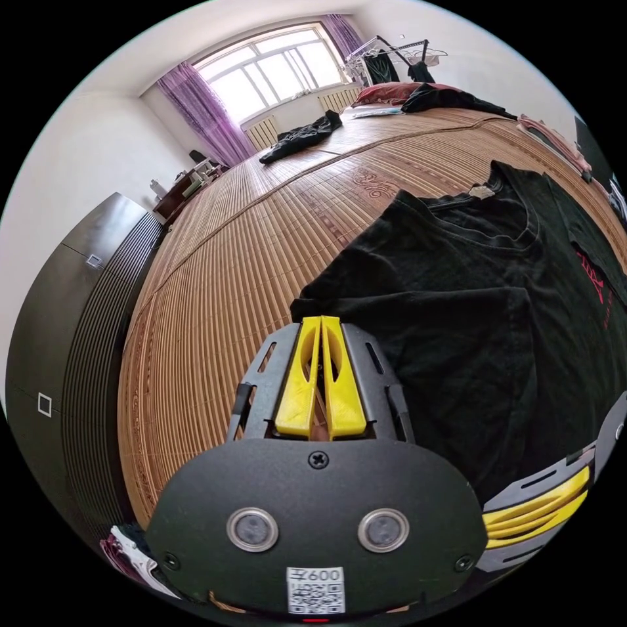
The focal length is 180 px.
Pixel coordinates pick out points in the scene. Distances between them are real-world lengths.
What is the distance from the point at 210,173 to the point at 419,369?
2.98 meters

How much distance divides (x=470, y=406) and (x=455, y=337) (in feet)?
0.24

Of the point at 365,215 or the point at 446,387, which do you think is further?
the point at 365,215

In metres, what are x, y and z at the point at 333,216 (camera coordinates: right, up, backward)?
(0.037, 0.182, -0.321)

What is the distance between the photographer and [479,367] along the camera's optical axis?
0.14 metres

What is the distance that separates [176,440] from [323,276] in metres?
0.41

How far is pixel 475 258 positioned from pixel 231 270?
440 millimetres

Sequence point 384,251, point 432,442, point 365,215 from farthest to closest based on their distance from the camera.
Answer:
1. point 365,215
2. point 384,251
3. point 432,442

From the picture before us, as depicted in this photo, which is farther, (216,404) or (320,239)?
(320,239)

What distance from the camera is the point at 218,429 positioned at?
0.23m

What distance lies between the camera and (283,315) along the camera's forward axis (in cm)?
26.8

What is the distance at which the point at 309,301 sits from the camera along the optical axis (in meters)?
0.24

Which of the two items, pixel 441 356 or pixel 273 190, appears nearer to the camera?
pixel 441 356

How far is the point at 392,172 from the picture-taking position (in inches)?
12.76

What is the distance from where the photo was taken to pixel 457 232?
0.21 meters

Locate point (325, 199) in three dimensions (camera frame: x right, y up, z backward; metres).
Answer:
(0.026, 0.244, -0.356)

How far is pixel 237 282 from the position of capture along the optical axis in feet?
1.14

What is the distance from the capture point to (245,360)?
0.859 feet

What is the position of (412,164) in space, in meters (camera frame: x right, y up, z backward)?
(0.231, 0.354, -0.316)

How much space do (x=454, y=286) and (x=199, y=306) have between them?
0.46 m

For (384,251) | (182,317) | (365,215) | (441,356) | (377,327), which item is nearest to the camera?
(441,356)

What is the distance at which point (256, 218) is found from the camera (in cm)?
44.1

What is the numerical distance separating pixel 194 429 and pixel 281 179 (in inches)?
28.21
